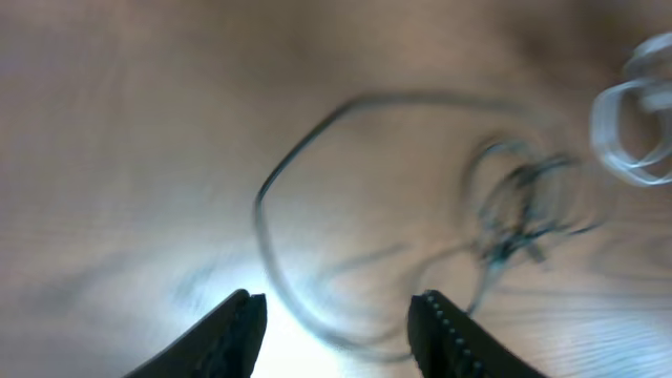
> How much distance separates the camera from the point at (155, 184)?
approximately 0.282 m
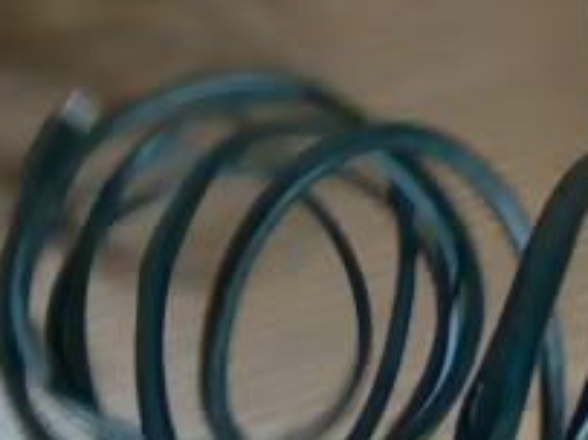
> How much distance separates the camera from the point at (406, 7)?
approximately 0.346 m
